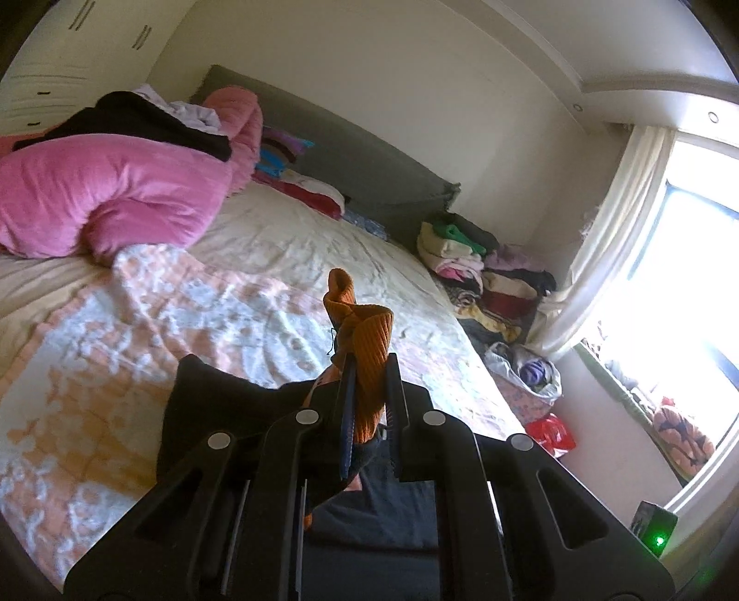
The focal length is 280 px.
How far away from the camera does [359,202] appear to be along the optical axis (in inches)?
74.18

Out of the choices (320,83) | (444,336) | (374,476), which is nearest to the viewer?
(374,476)

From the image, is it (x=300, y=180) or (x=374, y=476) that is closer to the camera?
(x=374, y=476)

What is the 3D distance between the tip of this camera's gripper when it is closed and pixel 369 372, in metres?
0.024

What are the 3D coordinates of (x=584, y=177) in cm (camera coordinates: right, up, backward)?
(201.8, 109.2, -192.5)

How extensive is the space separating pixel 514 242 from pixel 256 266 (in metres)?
2.439

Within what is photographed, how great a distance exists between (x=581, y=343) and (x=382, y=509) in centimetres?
192.0

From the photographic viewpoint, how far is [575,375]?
57.39 inches

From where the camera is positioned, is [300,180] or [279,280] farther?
[300,180]

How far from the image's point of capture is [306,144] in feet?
5.162

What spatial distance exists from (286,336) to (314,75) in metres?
2.079

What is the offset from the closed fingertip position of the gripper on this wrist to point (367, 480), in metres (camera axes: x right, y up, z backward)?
(-0.001, -0.188, -0.160)

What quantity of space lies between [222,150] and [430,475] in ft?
2.871

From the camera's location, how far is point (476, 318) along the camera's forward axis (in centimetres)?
169.1

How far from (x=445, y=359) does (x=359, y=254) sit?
2.062ft

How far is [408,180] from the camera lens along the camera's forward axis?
6.273ft

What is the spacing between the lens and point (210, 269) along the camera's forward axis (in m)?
0.481

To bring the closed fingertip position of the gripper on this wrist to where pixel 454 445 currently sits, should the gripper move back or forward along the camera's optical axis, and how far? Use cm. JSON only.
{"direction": "back", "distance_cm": 6.8}

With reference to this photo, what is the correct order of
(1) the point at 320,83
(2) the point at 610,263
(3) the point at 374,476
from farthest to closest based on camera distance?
(1) the point at 320,83
(2) the point at 610,263
(3) the point at 374,476

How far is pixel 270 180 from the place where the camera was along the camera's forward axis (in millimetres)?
1472

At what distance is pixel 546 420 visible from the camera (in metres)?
1.317

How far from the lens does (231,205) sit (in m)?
0.912

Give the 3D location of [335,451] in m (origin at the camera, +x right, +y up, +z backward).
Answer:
(-0.008, -0.039, -0.064)

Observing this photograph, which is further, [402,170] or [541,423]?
[402,170]

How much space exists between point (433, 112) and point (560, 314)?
5.732ft

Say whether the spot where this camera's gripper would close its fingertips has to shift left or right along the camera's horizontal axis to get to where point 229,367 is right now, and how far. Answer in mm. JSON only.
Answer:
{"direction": "left", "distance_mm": 185}

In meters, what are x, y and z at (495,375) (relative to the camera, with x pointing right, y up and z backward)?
(0.718, -0.456, -1.450)
